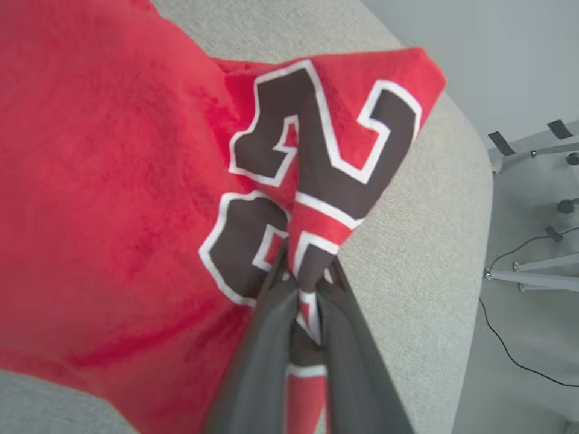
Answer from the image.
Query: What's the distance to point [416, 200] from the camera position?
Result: Roughly 0.282 metres
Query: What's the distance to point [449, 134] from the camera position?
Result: Roughly 0.335 metres
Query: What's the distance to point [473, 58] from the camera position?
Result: Roughly 0.447 metres
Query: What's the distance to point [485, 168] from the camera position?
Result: Roughly 0.376 metres
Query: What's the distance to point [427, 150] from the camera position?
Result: Roughly 0.305 metres
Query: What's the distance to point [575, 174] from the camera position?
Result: Roughly 1.712 metres
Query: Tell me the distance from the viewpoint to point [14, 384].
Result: Roughly 0.137 metres
